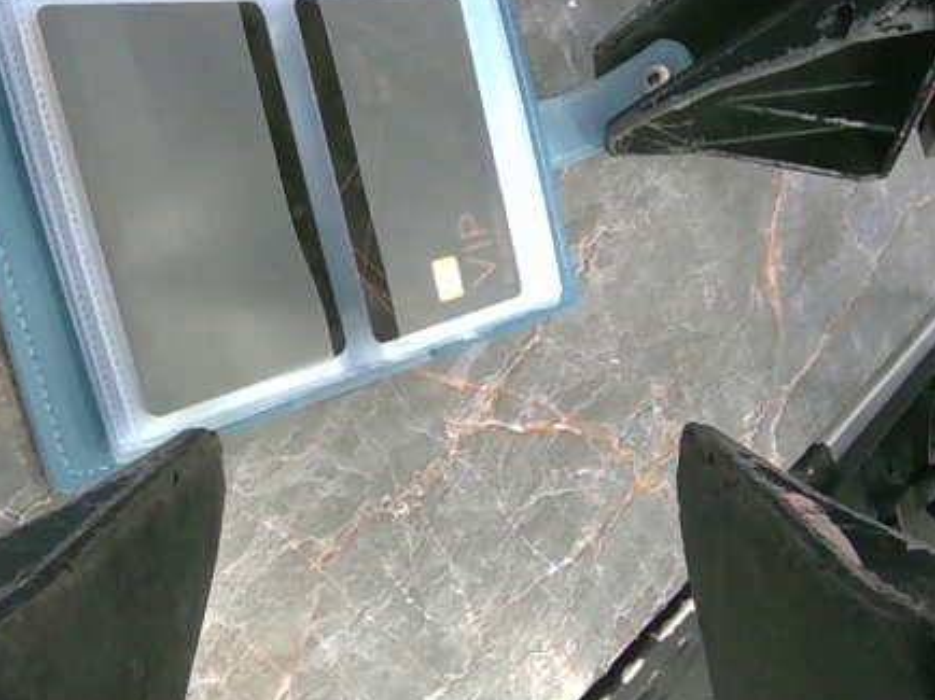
**Question:** how much distance between gripper fingers and the dark credit card seen at (384, 39)
**Answer:** The fingertips are 13.0 centimeters from the dark credit card seen at (384, 39).

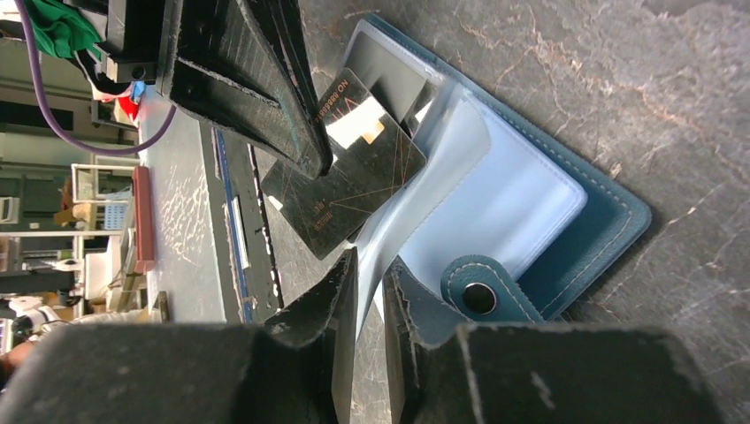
**Question:** how much distance between gripper fingers and the dark credit card seen at (326, 205)
**Answer:** The fingertips are 4.9 centimeters from the dark credit card seen at (326, 205).

